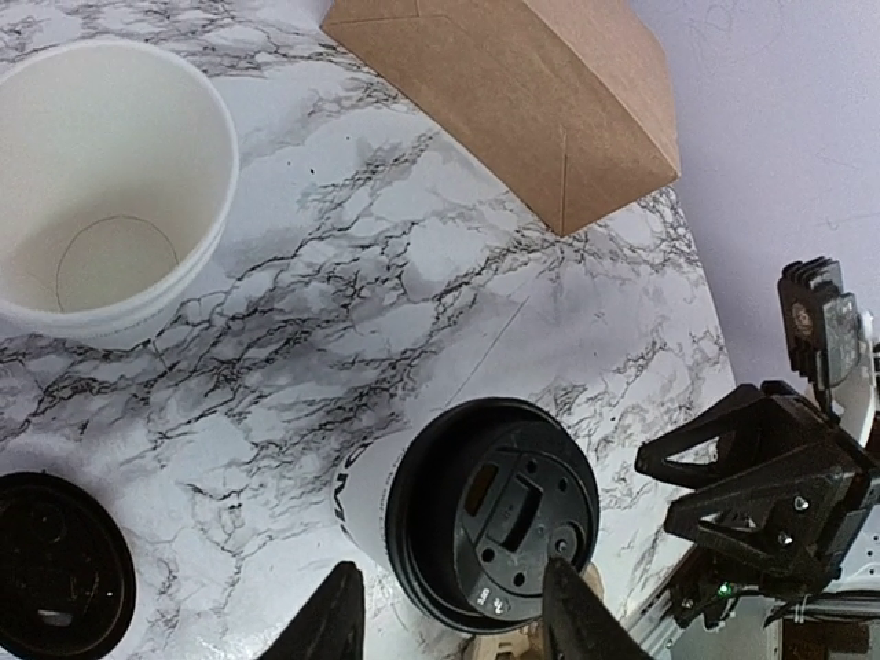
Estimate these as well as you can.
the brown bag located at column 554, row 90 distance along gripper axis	9.9 inches
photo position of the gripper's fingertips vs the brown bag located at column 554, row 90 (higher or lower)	Lower
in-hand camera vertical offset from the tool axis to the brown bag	Up by 4.8 inches
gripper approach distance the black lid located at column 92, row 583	1.1 inches
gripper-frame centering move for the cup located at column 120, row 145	Left by 4.8 inches and up by 3.8 inches
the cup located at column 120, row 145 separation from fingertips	7.0 inches
